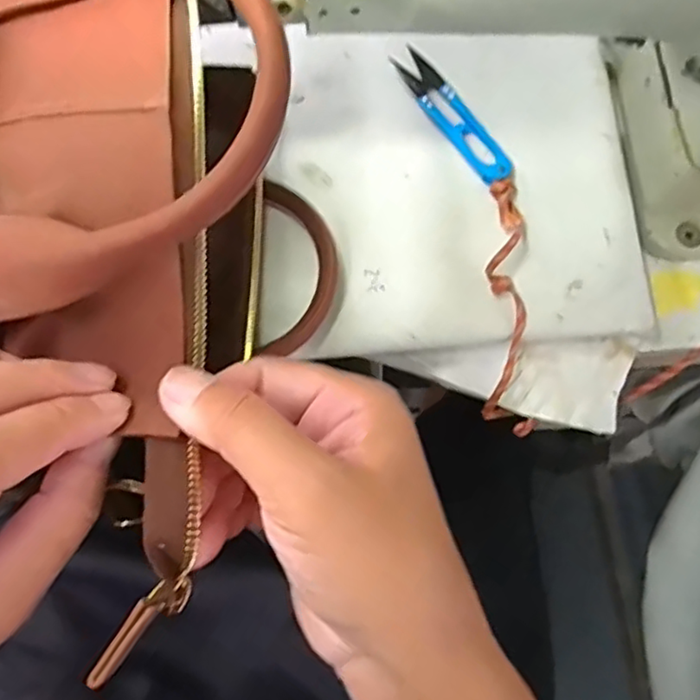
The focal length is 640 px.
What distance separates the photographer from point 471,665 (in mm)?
208

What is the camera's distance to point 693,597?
0.63m

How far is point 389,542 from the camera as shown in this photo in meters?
0.20

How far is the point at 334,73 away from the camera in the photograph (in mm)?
377

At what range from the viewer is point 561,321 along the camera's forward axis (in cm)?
33.4

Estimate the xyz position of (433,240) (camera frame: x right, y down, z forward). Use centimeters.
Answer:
(4.5, -6.0, 34.6)

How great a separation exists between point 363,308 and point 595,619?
99.6cm

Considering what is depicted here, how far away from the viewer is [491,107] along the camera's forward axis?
1.208ft

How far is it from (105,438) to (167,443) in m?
0.02

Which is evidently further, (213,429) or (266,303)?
(266,303)

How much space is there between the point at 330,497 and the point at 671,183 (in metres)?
0.26

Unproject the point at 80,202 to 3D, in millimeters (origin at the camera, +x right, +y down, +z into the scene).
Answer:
(-91, -50, 217)

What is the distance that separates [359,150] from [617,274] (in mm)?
158

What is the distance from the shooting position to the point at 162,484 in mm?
208

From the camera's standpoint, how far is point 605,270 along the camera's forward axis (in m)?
0.34

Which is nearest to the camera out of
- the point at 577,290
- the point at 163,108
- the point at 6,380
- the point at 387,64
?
the point at 6,380

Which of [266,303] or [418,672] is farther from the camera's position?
[266,303]

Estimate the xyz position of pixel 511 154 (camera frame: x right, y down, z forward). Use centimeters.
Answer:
(9.2, -11.1, 36.2)

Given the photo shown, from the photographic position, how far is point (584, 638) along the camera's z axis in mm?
1101

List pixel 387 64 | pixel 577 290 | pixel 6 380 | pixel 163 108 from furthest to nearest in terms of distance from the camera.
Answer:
pixel 387 64 > pixel 577 290 > pixel 163 108 > pixel 6 380

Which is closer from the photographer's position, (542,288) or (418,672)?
(418,672)

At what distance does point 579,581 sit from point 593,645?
0.10 metres

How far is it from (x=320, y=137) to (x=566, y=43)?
6.03 inches
